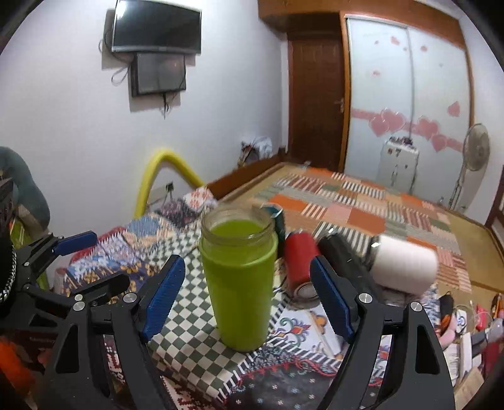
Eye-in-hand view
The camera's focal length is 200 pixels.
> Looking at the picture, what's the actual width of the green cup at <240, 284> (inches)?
2.1
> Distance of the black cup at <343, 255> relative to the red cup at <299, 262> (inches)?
2.8
